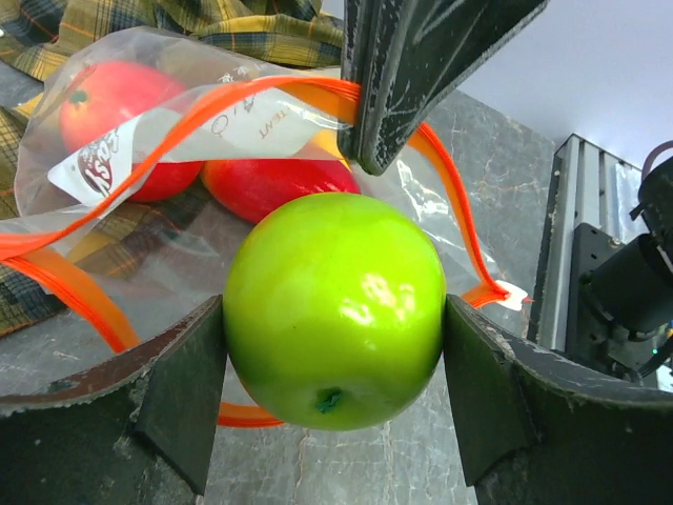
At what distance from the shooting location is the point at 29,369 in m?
0.195

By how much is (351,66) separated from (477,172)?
1.153 ft

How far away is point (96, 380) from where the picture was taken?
3.12 inches

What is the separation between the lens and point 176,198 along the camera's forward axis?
0.918 ft

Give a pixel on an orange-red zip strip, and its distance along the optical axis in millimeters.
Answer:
(63,278), 115 millimeters

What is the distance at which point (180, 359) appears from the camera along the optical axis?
97 mm

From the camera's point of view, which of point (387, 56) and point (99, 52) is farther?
point (99, 52)

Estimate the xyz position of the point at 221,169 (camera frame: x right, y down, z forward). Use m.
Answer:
(-0.078, -0.053, 0.264)

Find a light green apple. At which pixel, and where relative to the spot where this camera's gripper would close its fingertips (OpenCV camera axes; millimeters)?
[334, 305], offset (0, -5, -41)

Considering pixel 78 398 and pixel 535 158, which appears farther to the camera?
pixel 535 158

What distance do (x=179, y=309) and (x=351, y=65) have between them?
0.592 ft

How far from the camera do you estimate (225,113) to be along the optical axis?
0.123 meters

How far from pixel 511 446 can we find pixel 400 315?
4.1 cm

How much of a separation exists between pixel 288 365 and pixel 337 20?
1.542ft

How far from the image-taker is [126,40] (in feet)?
0.774

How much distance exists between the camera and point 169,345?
9.9 centimetres

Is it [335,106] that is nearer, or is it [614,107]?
[335,106]

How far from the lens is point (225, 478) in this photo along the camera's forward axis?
19.2 cm

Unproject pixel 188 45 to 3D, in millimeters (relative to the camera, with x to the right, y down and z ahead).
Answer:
(-87, -116, 229)
